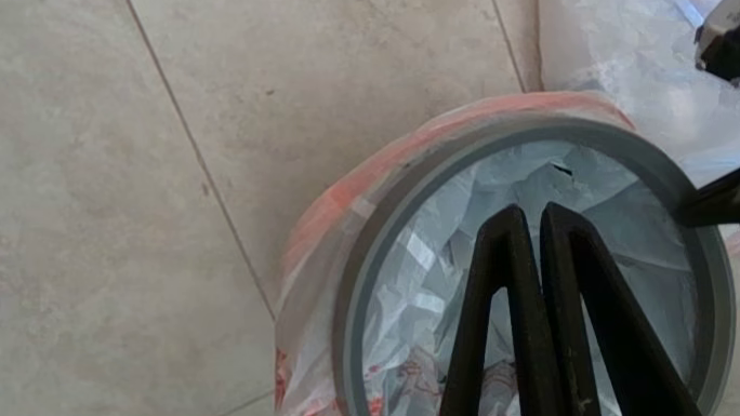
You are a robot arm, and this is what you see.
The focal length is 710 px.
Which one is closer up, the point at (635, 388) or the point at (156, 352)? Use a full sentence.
Of the two, the point at (635, 388) and the point at (156, 352), the one nearest the camera is the point at (635, 388).
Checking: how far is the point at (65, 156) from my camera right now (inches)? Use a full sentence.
Seen from the camera, the point at (65, 156) lies at a depth of 25.1 inches.
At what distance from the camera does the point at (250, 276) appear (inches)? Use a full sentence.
The z-distance from the camera to the point at (250, 276) is 26.2 inches.
